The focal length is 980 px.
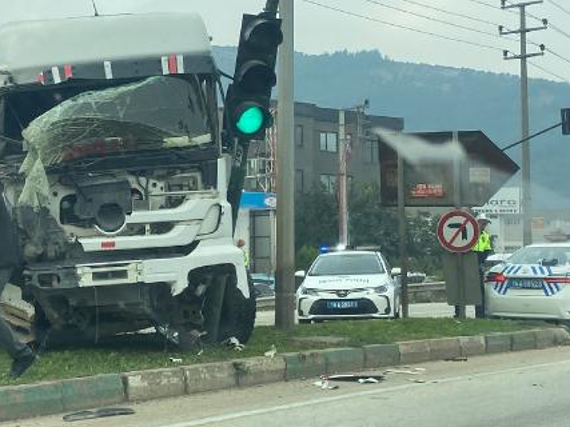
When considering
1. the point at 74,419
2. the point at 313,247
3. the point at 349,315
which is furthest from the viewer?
the point at 313,247

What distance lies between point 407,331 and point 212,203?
4322mm

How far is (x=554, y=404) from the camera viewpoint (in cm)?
825

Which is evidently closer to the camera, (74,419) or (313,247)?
(74,419)

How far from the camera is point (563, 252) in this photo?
15.3 metres

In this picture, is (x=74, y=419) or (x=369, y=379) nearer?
(x=74, y=419)

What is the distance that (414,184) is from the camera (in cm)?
1517

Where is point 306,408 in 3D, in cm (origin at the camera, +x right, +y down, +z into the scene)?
(17, 158, 790)

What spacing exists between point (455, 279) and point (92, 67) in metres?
7.30

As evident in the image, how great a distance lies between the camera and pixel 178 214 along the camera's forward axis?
9.25m

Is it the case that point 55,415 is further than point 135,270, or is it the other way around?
point 135,270

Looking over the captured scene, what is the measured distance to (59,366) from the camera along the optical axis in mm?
8856

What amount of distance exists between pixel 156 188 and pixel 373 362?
324 cm

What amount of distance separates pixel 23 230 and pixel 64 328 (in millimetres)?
1421

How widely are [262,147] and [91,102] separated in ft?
131

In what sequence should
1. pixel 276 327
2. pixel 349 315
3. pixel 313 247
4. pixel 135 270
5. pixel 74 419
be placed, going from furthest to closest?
pixel 313 247 → pixel 349 315 → pixel 276 327 → pixel 135 270 → pixel 74 419

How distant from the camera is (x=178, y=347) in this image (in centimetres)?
993

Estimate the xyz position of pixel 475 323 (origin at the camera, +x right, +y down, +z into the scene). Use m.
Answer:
(2.74, 1.58, 14.15)

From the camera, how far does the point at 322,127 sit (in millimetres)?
75918

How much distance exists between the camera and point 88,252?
29.8 feet

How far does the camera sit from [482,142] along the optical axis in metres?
14.5

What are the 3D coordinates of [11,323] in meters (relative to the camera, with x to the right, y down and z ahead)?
(-2.79, 1.12, 9.84)

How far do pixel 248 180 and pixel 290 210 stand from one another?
4237 centimetres
